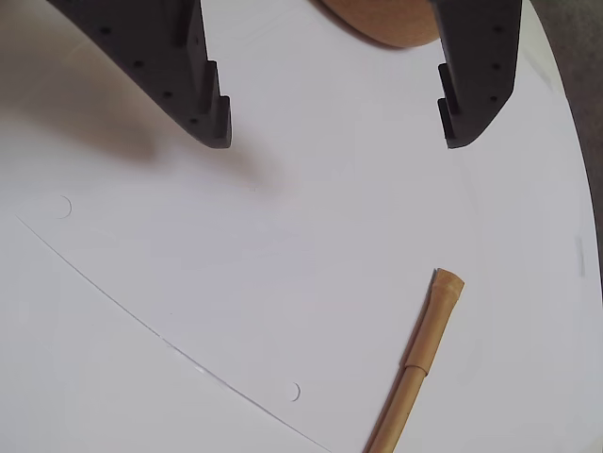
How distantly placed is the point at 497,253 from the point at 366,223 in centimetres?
18.1

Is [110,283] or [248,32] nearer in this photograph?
[110,283]

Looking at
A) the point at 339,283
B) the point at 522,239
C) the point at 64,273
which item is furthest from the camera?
the point at 522,239

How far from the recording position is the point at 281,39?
200 millimetres

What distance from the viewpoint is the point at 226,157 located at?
164 mm

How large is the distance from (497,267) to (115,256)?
35.1 cm

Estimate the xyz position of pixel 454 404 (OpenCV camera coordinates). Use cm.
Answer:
(14.2, 15.8, 20.4)

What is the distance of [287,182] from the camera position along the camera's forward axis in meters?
0.18

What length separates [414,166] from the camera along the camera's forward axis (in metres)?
0.23

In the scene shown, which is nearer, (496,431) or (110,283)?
(110,283)

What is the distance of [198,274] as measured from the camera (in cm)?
14.3

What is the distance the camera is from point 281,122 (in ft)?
0.61

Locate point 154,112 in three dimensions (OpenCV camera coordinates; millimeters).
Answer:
(-92, -74, 151)

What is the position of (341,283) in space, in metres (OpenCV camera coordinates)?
(0.036, 0.045, 0.180)

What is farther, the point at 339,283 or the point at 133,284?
the point at 339,283

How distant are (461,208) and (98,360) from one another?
0.32 m

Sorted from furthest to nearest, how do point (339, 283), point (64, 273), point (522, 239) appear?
point (522, 239), point (339, 283), point (64, 273)

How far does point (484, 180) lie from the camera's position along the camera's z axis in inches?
10.78

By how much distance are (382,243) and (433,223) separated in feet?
0.23

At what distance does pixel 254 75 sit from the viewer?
0.18 metres

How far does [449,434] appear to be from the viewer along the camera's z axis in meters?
0.20

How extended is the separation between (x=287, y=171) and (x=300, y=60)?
4.17 inches

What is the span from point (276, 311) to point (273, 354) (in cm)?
2.6
